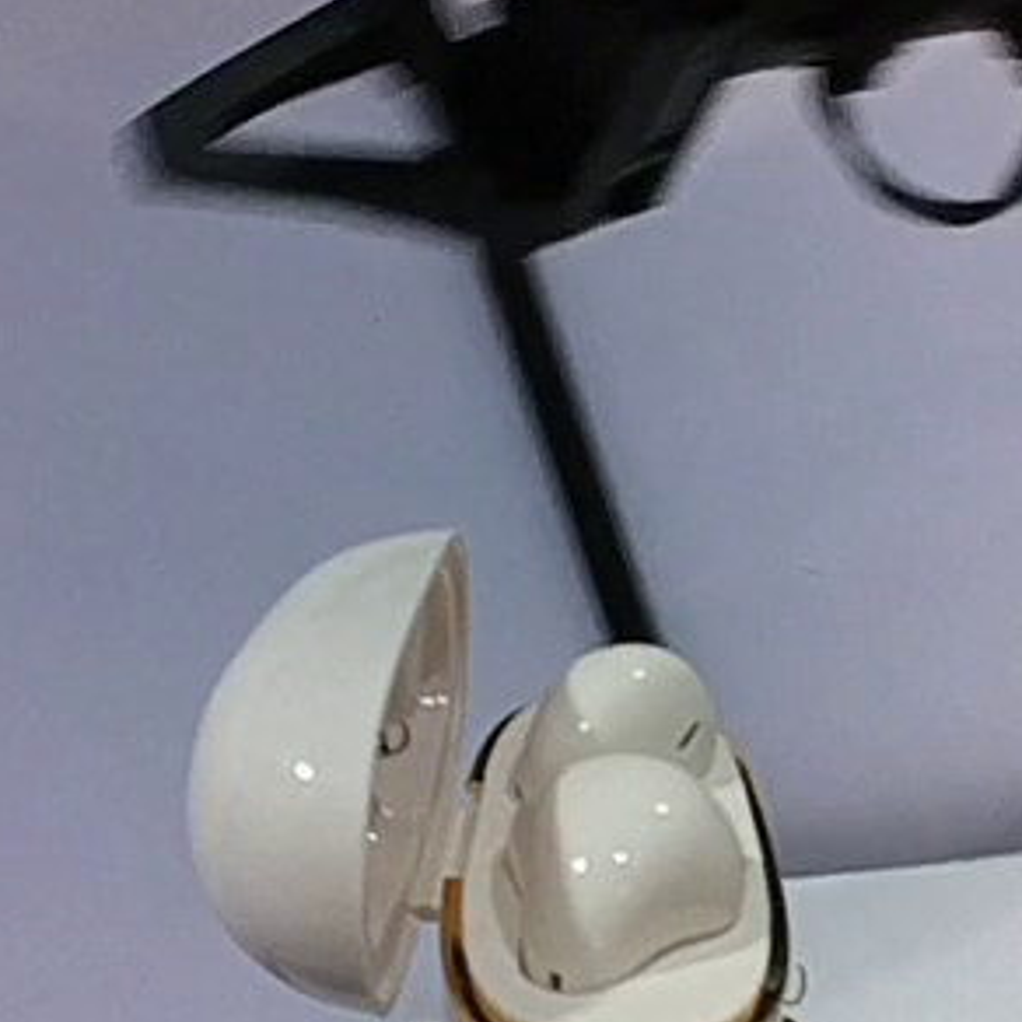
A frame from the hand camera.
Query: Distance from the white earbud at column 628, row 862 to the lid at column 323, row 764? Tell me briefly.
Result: It comes to 2.2 cm.
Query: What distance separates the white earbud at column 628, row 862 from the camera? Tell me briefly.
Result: Maybe 6.6 cm.
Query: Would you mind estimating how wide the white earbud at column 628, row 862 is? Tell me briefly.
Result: About 1.4 cm.
